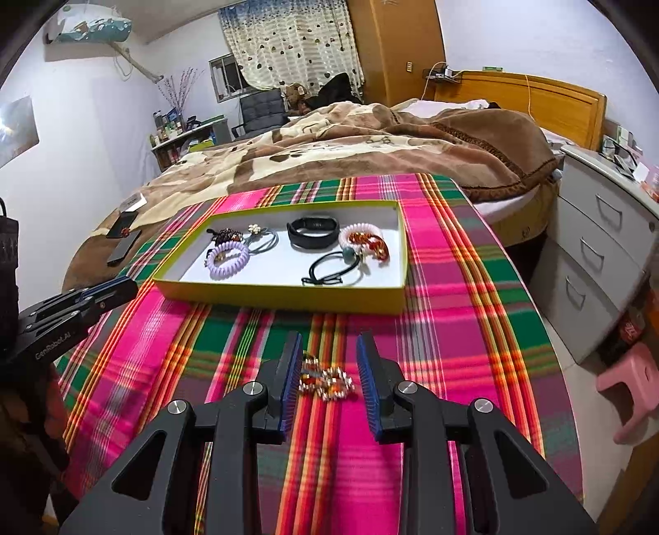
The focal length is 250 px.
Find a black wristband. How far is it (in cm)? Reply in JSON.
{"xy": [312, 223], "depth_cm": 32.1}
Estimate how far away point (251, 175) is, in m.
0.79
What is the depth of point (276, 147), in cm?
99.8
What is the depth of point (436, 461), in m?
0.04
